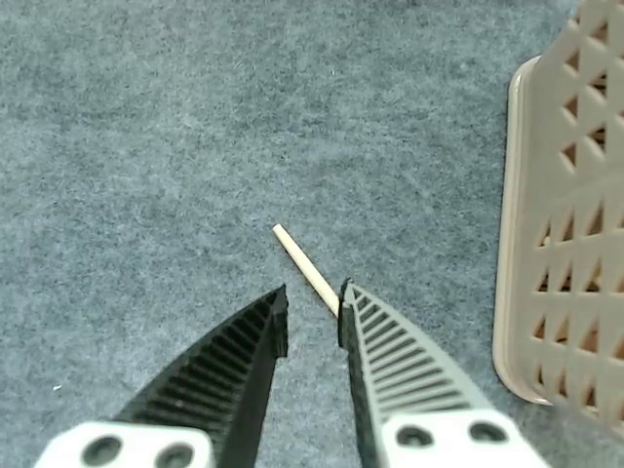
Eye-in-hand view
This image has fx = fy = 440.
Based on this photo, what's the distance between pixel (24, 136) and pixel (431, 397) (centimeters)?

21.1 centimeters

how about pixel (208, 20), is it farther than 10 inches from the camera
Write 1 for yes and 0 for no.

0

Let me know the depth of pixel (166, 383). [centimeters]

8.9 centimeters

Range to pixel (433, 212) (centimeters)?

18.5 centimeters

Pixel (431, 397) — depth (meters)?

0.080 meters

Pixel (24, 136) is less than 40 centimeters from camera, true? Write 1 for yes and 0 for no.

1

